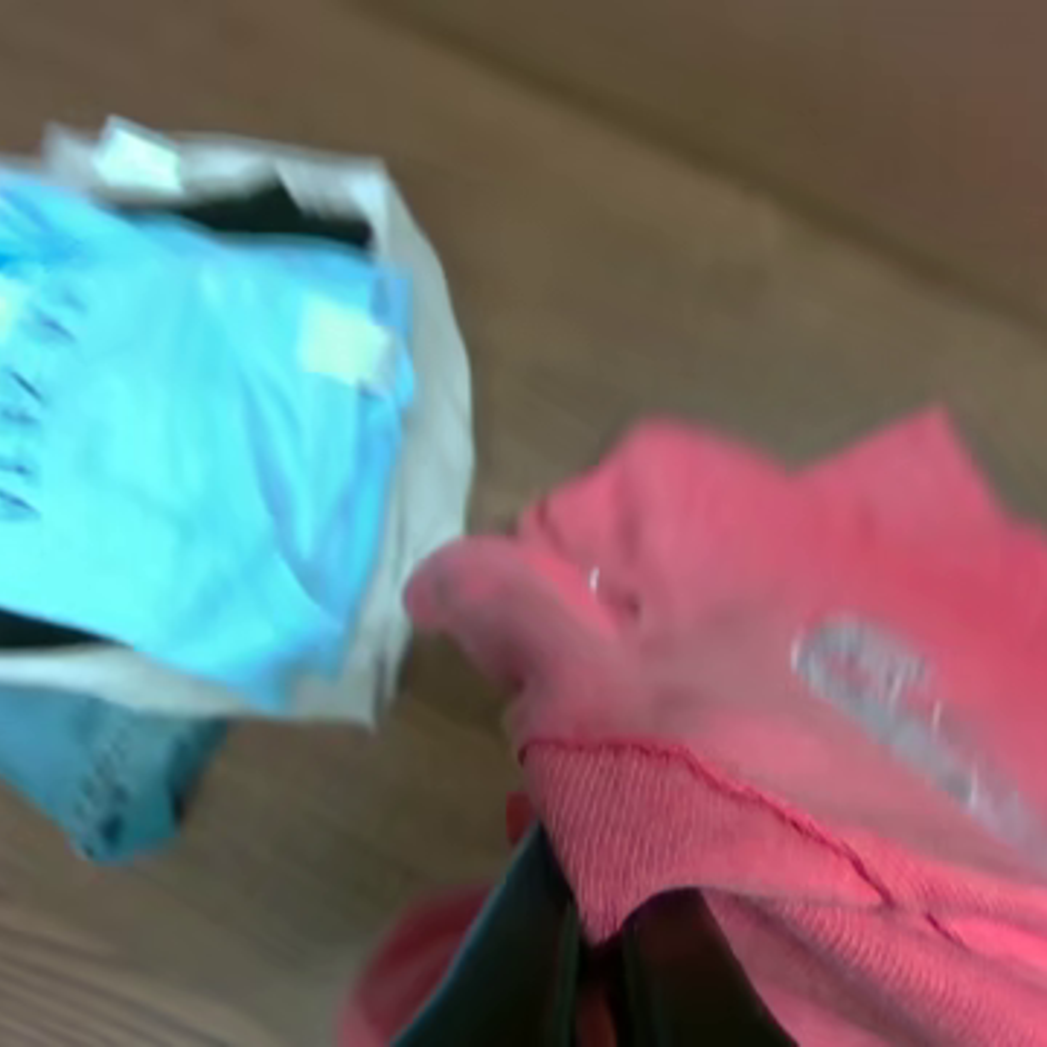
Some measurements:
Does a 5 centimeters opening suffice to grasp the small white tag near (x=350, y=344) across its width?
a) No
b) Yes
b

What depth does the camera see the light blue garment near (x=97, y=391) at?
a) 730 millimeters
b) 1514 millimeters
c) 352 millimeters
c

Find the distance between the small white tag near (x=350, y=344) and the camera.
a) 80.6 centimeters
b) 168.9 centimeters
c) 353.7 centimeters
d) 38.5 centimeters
d

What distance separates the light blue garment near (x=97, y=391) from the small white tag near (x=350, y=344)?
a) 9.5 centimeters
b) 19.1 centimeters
a

